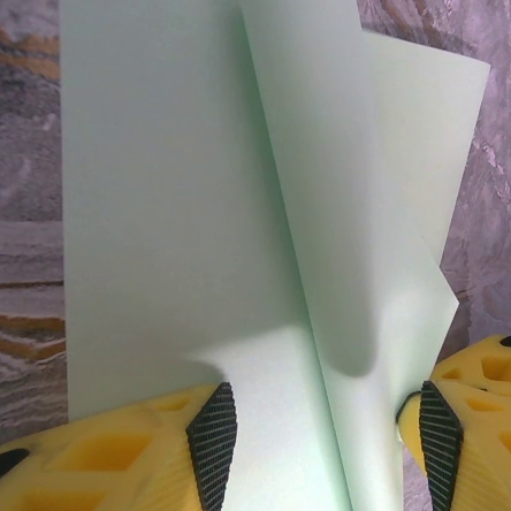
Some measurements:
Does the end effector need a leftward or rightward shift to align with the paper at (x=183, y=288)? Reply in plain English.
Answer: Relative to my fingers, the paper at (x=183, y=288) is on my left.
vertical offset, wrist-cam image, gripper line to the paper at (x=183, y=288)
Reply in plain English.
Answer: To bring the jaws onto the paper at (x=183, y=288) vertically in the wrist view, the gripper should travel 0.03 metres up.
